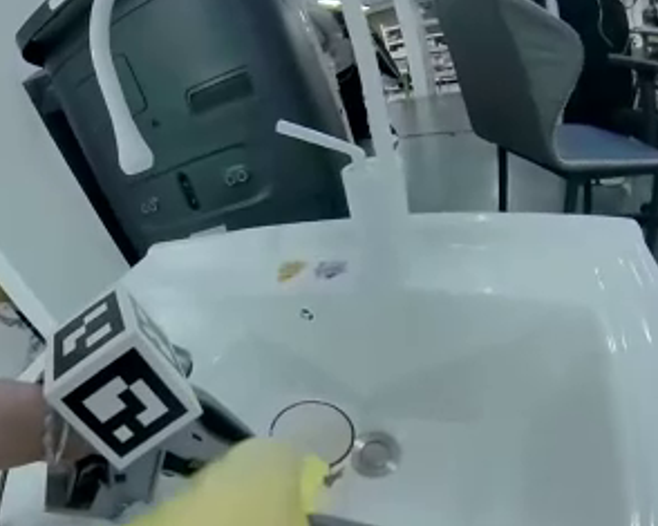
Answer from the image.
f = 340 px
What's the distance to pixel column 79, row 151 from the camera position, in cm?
70 centimeters from the camera.
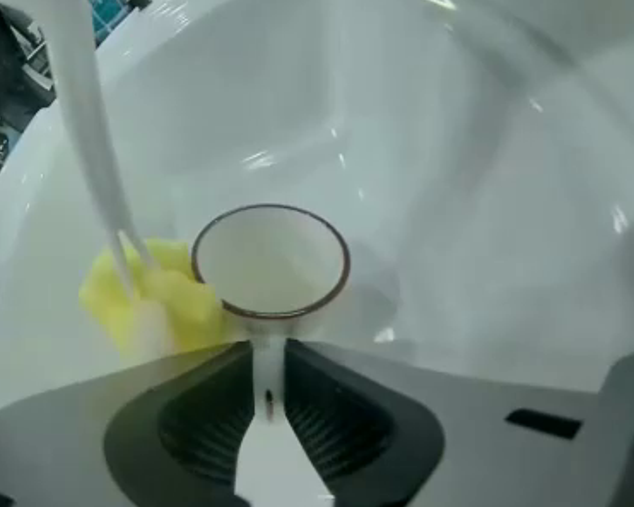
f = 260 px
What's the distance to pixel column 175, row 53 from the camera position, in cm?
16 centimeters from the camera.
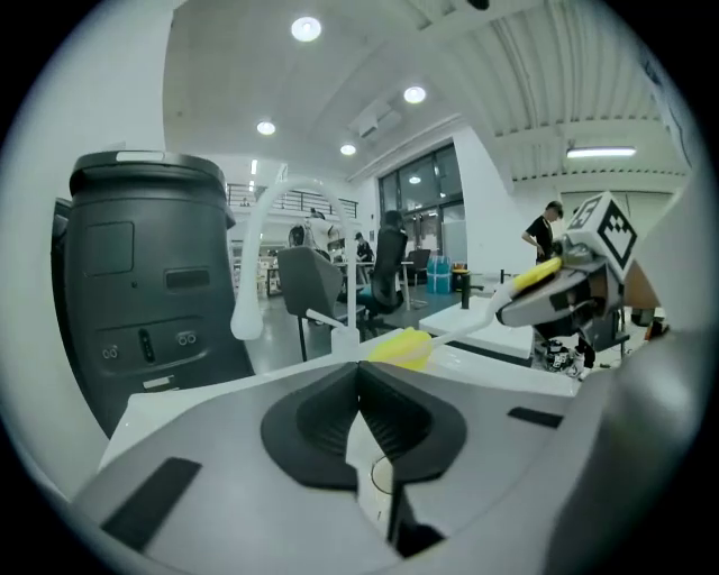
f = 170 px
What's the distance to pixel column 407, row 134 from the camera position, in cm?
406 centimeters from the camera.
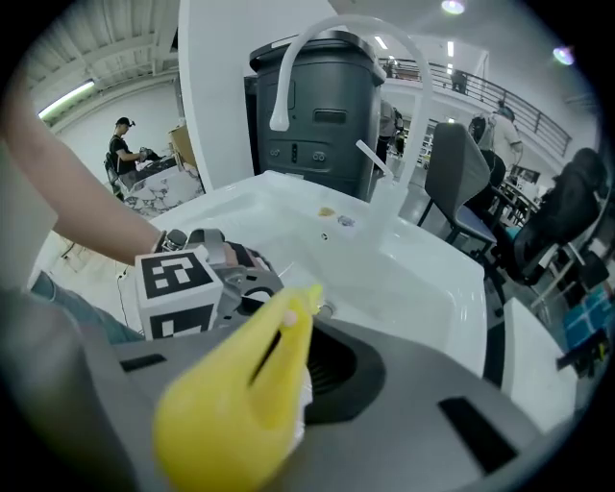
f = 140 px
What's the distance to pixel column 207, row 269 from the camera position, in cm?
11 centimeters from the camera.
